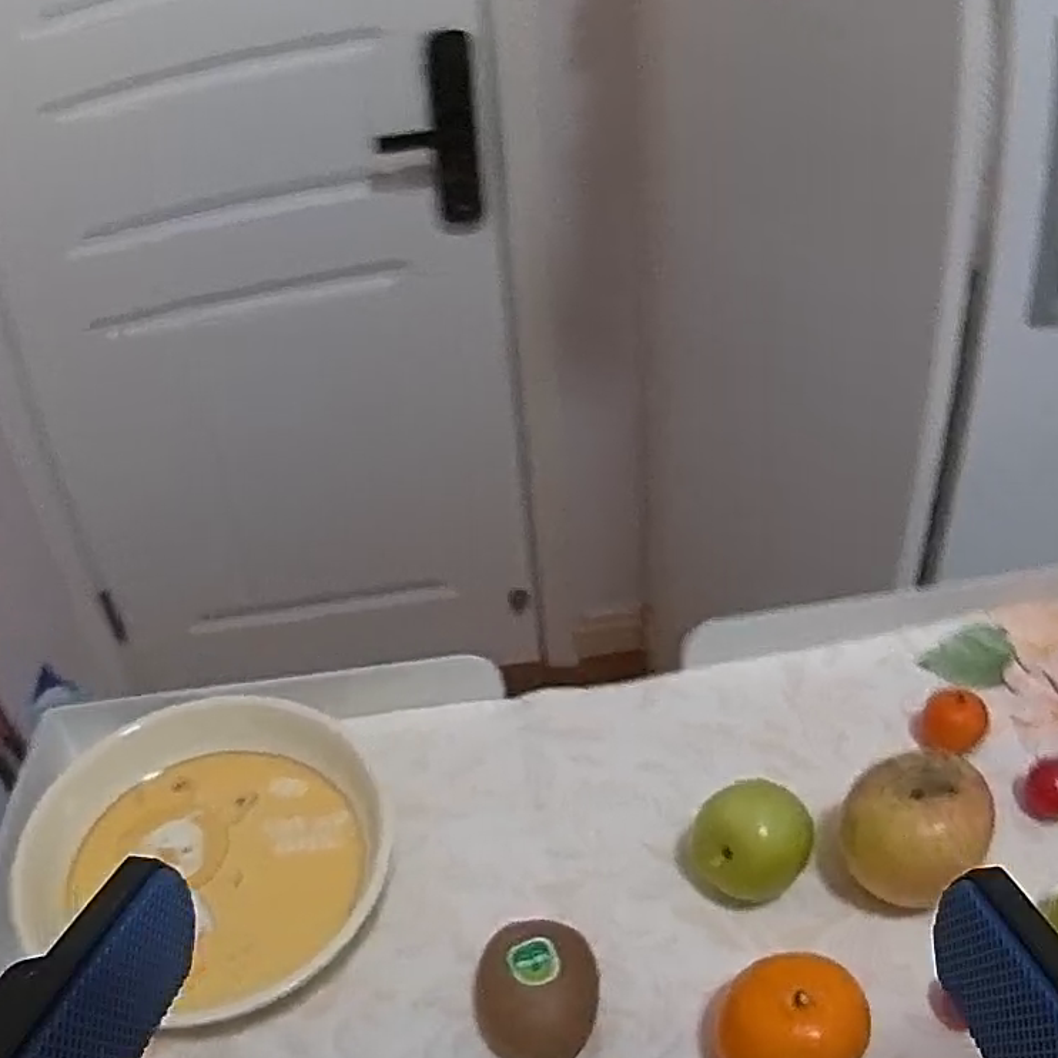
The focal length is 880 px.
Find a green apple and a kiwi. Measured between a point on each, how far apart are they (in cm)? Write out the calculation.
Green apple: pixel (745, 841), depth ≈ 36.0 cm
Kiwi: pixel (539, 970), depth ≈ 32.3 cm
Difference in the image plane ≈ 9.6 cm
Depth difference = 36.0 − 32.3 = 3.7 cm
Straight-line distance = √(difference in the image plane² + depth difference²) = √(9.6² + 3.7²) = 10.3 cm
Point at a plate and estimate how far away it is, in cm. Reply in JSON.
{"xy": [214, 726], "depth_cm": 45.5}
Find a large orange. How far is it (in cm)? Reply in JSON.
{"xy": [792, 1015], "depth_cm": 29.1}
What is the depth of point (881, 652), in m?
0.502
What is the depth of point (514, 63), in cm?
98.5
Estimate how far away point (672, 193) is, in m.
0.963
